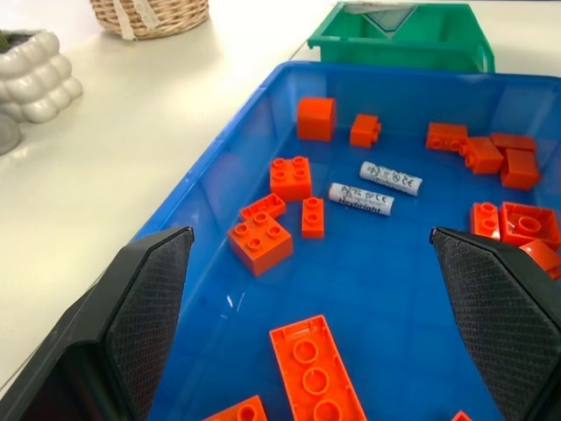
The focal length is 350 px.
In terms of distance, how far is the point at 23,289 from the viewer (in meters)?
0.23

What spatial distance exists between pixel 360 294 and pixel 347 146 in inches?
5.84

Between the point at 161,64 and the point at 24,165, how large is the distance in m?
0.23

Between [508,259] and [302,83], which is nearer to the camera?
[508,259]

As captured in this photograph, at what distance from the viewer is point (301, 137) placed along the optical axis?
1.040 ft

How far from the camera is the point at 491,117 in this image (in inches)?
11.03

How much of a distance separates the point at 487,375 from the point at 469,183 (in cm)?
21.9

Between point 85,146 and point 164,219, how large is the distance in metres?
0.23

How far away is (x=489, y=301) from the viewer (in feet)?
0.24

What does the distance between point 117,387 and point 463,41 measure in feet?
1.44

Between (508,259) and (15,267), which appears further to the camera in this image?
(15,267)

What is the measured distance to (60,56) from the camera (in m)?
0.40

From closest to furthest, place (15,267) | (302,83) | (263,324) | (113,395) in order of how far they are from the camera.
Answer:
(113,395) → (263,324) → (15,267) → (302,83)

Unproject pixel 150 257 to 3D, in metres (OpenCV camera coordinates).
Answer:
(-0.027, 0.008, 0.073)

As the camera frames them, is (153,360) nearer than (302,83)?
Yes

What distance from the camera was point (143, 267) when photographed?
0.07 m

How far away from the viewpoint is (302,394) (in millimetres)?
159

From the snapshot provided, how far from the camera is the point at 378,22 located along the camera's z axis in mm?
373

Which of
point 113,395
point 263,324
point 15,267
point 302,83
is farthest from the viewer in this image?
point 302,83

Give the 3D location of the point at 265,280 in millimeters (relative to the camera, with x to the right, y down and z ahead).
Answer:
(-8, 40, 219)

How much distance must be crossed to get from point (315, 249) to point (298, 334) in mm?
67

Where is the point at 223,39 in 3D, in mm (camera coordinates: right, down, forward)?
(-84, -272, 524)

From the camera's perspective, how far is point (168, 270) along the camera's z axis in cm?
8.2
